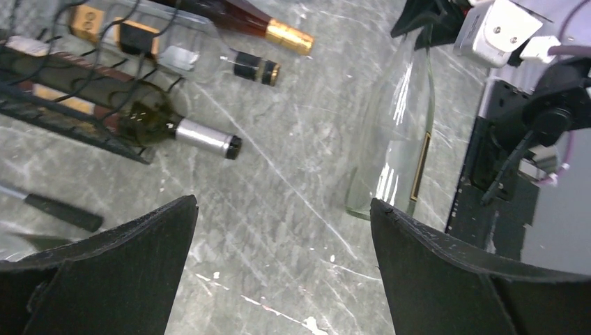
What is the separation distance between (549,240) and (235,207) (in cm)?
46.0

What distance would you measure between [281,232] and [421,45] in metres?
0.302

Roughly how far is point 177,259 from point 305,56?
39.2 centimetres

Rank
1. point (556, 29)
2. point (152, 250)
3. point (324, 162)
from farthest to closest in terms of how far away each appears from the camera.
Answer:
point (556, 29), point (324, 162), point (152, 250)

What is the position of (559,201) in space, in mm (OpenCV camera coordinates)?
(412, 50, 462)

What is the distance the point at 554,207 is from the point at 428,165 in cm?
21.3

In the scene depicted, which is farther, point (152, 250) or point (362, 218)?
point (362, 218)

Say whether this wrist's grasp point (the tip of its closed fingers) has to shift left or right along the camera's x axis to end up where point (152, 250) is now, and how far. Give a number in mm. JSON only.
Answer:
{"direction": "left", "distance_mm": 43}

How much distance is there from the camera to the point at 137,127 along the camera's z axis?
31.7 cm

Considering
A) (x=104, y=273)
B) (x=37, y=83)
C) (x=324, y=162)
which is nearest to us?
(x=104, y=273)

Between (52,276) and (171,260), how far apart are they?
6.1 centimetres

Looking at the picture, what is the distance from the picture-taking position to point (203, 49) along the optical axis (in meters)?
0.346

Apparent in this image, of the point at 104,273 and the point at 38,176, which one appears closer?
the point at 104,273

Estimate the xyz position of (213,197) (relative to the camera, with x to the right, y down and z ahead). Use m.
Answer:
(-0.101, 0.035, 0.374)

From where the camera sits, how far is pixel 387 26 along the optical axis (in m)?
0.497

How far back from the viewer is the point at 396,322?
0.112 metres

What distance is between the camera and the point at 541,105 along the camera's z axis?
369 millimetres

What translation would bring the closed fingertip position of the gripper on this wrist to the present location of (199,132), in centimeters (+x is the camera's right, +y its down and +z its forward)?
(-9.8, -5.8, 18.1)

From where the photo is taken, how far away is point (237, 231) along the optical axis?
36.8 cm

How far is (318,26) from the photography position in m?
0.471

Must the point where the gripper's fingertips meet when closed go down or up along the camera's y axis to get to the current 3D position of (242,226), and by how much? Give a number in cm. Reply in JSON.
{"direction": "down", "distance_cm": 5.3}

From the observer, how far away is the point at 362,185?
1.189 feet

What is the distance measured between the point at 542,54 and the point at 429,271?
0.276 meters

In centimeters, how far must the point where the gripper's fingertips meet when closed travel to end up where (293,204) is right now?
24.2

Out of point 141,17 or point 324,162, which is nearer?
point 141,17

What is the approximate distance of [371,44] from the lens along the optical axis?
1.579 feet

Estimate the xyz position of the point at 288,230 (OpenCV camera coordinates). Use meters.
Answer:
(-0.007, 0.077, 0.379)
